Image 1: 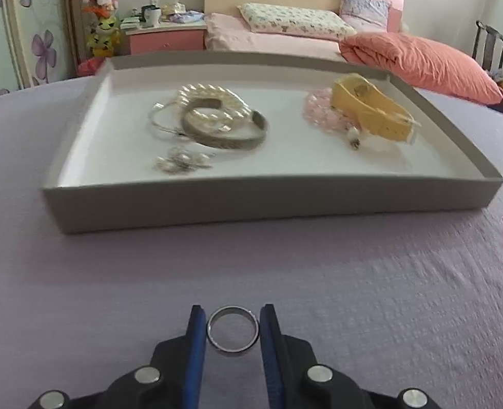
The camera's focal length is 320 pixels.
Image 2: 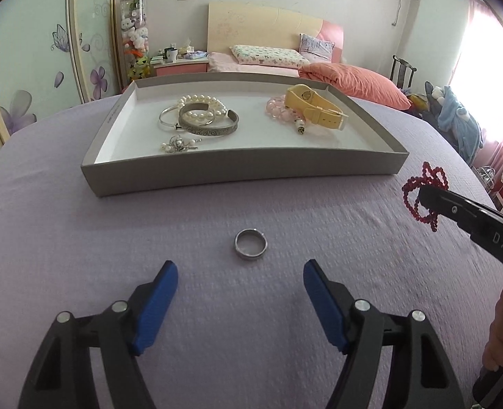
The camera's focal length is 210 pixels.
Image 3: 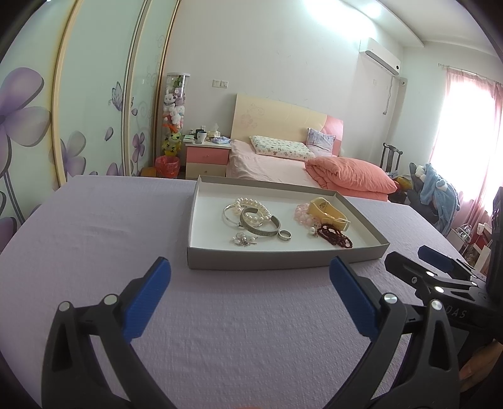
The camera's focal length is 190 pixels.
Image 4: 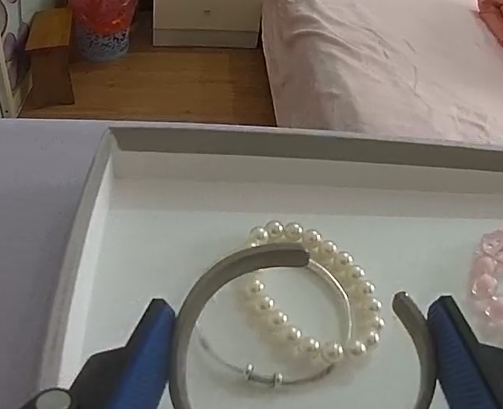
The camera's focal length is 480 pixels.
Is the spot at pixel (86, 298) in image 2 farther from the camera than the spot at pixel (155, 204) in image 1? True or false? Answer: False.
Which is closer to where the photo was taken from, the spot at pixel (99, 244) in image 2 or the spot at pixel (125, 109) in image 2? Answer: spot at pixel (99, 244) in image 2
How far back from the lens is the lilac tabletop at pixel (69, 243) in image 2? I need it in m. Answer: 0.114
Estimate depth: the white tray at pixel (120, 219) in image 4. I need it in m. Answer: 0.235
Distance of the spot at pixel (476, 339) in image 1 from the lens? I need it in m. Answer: 0.136
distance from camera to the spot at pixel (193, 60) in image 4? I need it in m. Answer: 1.764
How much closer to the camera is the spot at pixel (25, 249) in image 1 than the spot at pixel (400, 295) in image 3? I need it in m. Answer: 0.063
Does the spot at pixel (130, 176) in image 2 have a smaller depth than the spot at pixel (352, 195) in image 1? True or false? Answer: True.
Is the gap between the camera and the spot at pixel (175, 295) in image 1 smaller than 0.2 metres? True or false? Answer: True.
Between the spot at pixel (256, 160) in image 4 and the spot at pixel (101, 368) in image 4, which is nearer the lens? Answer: spot at pixel (101, 368) in image 4
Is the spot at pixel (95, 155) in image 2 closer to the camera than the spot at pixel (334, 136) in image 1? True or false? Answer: True.
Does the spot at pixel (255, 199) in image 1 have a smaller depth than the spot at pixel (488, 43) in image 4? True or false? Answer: True.
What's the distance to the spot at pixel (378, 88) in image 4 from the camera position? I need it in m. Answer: 0.935
